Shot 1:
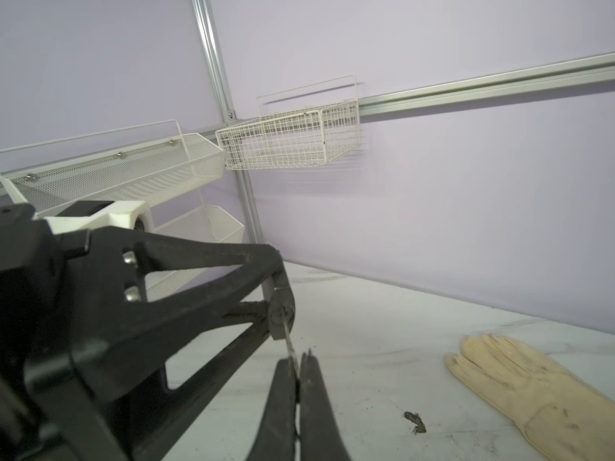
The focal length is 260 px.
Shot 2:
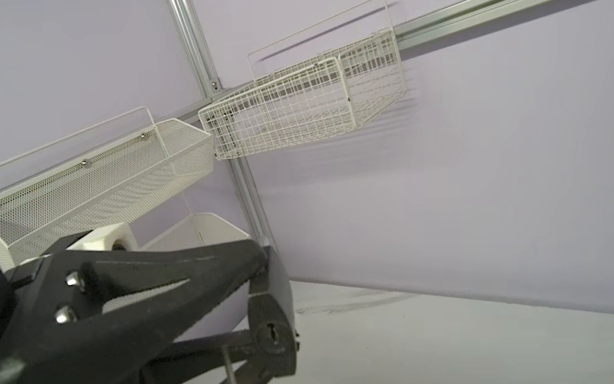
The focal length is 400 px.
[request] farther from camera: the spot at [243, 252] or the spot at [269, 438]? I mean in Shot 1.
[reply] The spot at [243, 252].
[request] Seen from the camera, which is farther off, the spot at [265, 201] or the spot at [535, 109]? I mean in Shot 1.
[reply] The spot at [265, 201].
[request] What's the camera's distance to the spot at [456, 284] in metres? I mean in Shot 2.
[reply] ~0.700 m.
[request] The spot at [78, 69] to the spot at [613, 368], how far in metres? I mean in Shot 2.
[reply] ~0.798 m.
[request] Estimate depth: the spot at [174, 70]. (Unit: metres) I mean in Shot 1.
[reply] ~0.589 m.
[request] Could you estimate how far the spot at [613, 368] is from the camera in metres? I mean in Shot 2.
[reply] ~0.495 m.
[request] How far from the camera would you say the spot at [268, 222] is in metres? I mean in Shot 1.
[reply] ~0.830 m.
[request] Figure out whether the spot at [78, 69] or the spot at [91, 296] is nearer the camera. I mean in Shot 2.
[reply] The spot at [91, 296].
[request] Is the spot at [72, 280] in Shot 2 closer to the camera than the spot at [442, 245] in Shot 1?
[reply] Yes.
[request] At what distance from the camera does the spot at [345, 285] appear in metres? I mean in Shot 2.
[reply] ~0.844 m.
